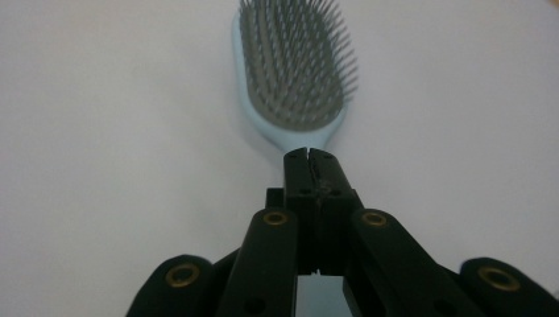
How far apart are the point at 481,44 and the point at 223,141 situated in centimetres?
24.4

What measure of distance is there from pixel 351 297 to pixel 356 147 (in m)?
0.137

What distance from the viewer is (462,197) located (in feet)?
0.656

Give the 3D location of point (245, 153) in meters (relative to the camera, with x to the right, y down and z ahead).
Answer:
(-0.021, -0.003, 0.184)

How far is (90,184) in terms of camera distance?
0.532 ft

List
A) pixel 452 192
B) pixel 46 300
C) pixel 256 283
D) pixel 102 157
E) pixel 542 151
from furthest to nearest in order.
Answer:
pixel 542 151 > pixel 452 192 > pixel 102 157 > pixel 46 300 > pixel 256 283

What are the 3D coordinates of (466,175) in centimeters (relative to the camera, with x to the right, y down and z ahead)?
(13.6, 1.2, 20.7)

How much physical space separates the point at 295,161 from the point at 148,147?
0.113 m

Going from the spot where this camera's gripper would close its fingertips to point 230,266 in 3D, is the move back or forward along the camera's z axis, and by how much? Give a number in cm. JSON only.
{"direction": "back", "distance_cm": 4.6}

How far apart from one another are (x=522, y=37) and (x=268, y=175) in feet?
0.902

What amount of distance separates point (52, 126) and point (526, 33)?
0.391 metres

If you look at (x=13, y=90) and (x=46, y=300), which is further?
(x=13, y=90)

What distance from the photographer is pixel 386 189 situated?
192mm

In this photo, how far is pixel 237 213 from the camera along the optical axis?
0.171 meters

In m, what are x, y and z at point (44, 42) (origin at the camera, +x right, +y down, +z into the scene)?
(-0.152, -0.074, 0.184)

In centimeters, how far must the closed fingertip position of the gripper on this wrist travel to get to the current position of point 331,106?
7.3

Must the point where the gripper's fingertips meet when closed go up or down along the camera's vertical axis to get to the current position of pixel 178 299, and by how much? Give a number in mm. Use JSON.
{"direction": "down", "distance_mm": 19}

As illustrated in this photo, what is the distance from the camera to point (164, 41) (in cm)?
19.9

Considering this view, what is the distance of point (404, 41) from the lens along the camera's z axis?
237 mm

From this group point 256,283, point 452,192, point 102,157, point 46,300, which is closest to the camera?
point 256,283

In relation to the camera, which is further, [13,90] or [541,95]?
[541,95]

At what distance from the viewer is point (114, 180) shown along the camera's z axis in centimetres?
16.5

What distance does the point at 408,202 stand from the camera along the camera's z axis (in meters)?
0.192

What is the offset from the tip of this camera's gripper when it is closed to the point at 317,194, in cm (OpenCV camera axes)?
(0.2, 0.4, -3.2)

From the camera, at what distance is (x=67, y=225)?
15.4 cm

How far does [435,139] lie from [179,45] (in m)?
0.197
